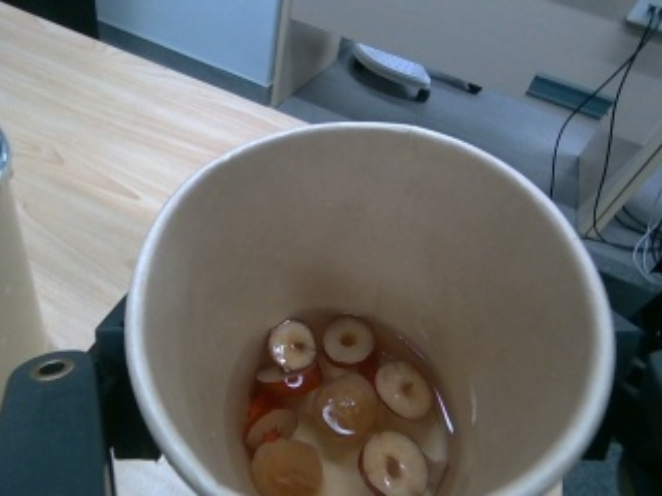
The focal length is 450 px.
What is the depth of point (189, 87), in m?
0.460
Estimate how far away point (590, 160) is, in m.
1.652
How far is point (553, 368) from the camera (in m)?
0.076
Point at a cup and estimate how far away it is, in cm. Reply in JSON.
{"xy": [365, 220], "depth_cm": 11.7}
